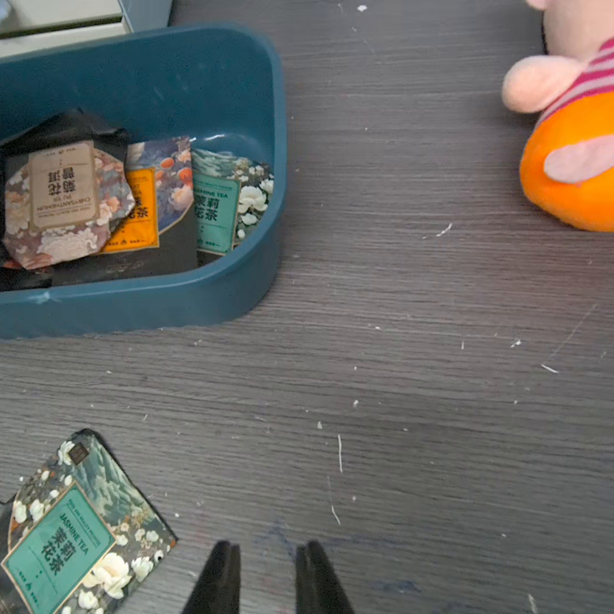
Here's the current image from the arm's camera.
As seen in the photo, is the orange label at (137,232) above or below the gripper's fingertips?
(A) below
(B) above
(B) above
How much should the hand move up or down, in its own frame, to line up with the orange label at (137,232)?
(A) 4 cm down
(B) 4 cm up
(B) 4 cm up
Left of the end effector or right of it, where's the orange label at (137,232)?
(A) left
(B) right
(A) left
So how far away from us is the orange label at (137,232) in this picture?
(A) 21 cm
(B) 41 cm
(A) 21 cm
